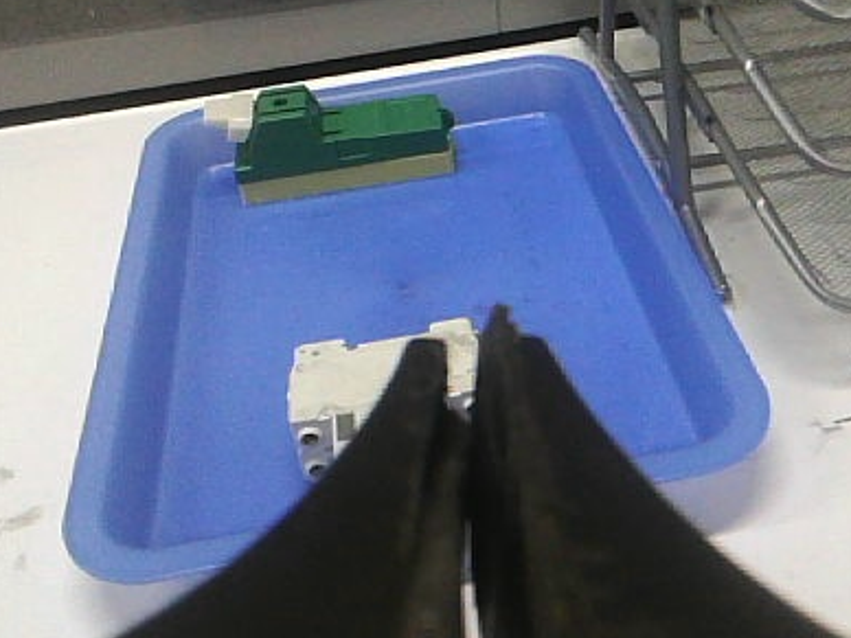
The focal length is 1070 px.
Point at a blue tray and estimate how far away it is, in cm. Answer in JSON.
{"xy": [553, 222], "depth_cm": 54.9}
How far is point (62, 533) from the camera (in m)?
0.382
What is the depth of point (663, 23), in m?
0.492
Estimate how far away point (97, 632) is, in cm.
38.0
